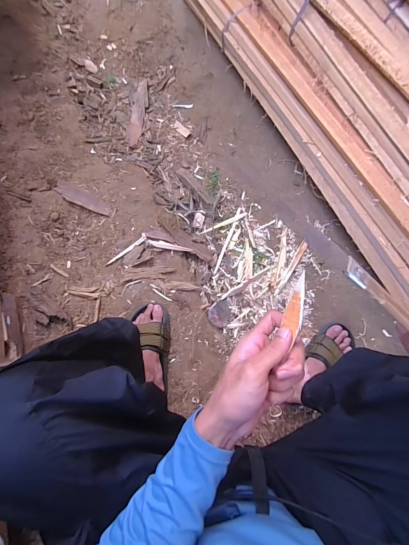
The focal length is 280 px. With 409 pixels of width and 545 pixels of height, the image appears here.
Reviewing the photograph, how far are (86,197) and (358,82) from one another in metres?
0.767

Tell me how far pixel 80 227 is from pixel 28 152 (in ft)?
1.050

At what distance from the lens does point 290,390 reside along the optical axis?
30.5 centimetres

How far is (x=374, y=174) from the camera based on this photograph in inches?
24.82

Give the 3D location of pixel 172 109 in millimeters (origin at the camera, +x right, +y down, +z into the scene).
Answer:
(-116, -589, 1014)

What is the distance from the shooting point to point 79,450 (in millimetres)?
289

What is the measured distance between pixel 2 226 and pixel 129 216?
358 millimetres

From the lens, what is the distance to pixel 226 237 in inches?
35.11

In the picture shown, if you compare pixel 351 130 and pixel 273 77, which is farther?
pixel 273 77

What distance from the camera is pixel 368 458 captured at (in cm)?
40.9

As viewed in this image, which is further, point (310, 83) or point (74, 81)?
point (74, 81)

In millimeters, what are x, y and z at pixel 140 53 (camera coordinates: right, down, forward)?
(-243, -830, 1062)

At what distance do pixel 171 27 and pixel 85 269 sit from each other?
0.923 meters

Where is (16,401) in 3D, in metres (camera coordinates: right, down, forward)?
(-0.179, 0.123, 0.268)

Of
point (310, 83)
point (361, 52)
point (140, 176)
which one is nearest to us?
point (361, 52)

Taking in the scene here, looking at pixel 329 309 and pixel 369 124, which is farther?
pixel 329 309

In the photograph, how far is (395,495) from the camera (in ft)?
1.228

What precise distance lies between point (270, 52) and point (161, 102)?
43.0 cm

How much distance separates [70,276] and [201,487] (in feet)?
2.113

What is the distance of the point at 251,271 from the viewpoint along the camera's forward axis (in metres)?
0.862

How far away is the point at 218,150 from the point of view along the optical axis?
0.964 metres

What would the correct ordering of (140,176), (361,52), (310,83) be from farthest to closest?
(140,176)
(310,83)
(361,52)

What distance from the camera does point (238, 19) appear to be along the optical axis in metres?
0.785
